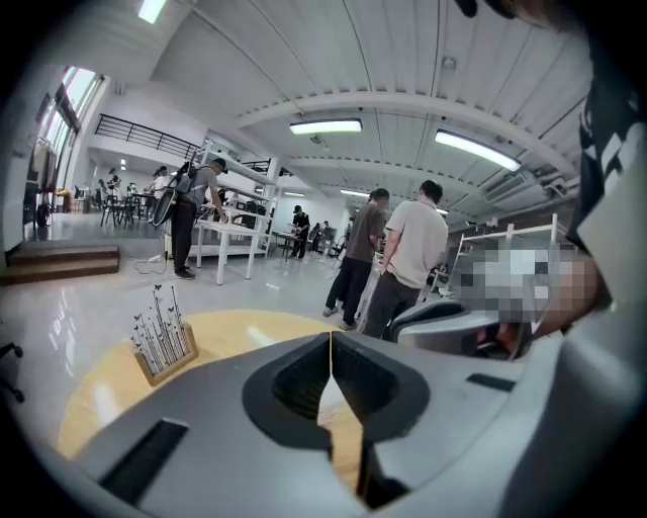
further back: point (237,283) or point (256,262): Point (256,262).
distance camera to point (390,309): 101 centimetres.
camera range to point (192,273): 177 centimetres.
lens-to-point (282,182) distance: 490 centimetres.
point (278,134) distance to camera: 273 centimetres.
camera range to point (385,165): 304 centimetres.
d(point (278,134), point (385,165)): 250 centimetres.
Euclidean distance point (256,262) to point (192,273): 138 centimetres.
